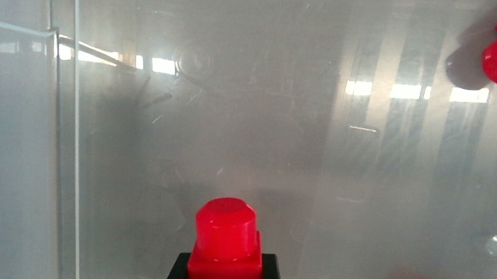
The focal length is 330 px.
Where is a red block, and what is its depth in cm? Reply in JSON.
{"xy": [224, 264], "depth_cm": 13.9}
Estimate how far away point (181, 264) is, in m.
0.149
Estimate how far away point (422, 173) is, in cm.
18.5
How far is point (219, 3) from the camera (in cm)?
17.2
